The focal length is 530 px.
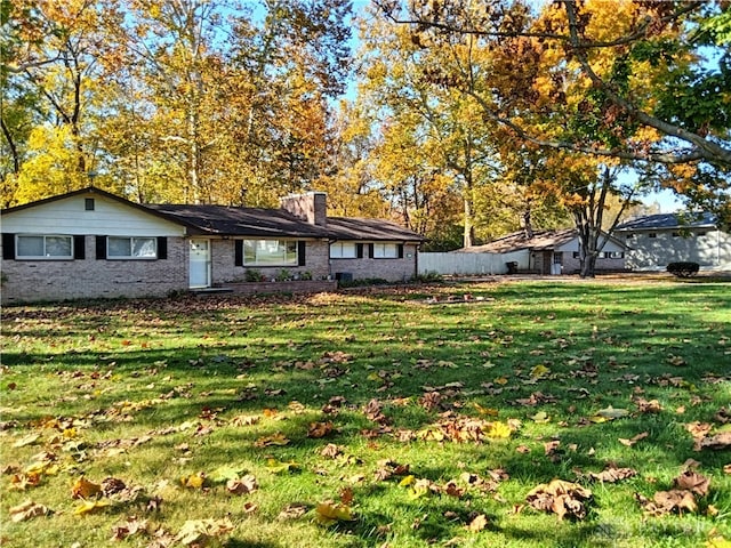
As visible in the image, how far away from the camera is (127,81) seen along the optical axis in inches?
1177

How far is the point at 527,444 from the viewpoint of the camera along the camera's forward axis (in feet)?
12.6

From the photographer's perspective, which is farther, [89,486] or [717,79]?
[717,79]

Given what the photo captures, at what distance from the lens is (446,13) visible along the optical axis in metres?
8.89

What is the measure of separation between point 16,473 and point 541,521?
324cm

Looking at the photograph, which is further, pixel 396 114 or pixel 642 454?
pixel 396 114

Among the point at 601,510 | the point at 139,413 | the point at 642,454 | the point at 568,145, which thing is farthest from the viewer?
the point at 568,145

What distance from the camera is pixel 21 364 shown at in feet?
23.3

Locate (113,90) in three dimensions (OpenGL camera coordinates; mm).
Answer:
(-13939, 10146, -29531)

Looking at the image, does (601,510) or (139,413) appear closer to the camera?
(601,510)

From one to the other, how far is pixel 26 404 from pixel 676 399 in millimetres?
6120

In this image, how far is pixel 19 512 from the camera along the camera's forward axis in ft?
9.64

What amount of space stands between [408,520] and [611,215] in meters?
74.1

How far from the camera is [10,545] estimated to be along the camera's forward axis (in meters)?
2.64

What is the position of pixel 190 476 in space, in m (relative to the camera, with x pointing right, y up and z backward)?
(-1.10, -1.27, -3.34)

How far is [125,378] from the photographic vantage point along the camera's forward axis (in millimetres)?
6297

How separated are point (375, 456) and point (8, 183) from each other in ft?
110

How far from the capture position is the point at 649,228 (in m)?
43.0

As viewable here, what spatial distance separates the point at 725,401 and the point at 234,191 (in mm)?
30227

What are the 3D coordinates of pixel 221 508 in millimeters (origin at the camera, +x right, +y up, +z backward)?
(-805, -1309, -2975)

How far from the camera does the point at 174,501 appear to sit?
3055mm

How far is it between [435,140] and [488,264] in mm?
10181

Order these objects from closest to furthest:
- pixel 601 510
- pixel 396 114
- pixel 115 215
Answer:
pixel 601 510 < pixel 115 215 < pixel 396 114
